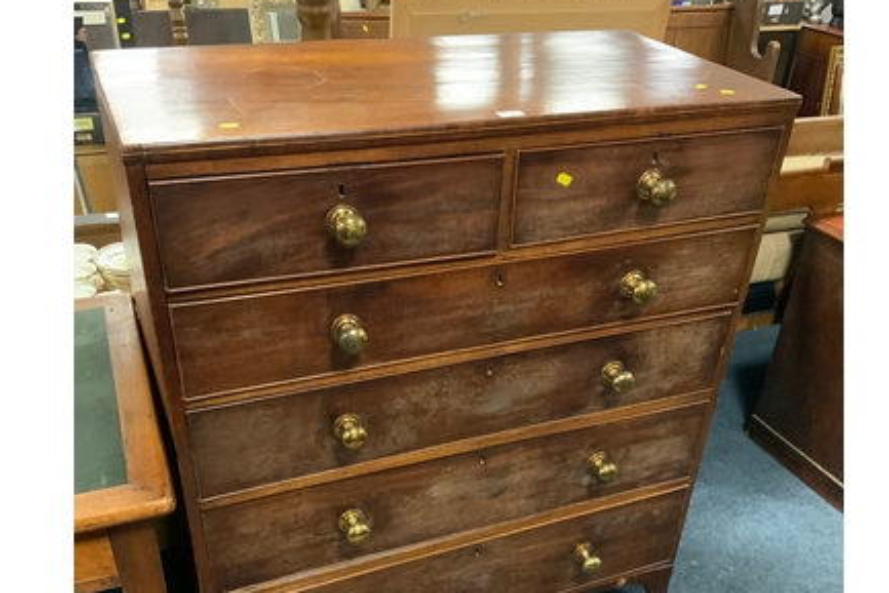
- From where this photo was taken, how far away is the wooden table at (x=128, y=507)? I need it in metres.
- 1.945 m
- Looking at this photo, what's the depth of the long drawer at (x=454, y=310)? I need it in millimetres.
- 2116 mm
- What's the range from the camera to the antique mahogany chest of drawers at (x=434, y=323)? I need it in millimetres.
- 2113 mm
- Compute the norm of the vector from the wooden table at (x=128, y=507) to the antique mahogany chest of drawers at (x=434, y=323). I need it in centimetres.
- 58.3 cm
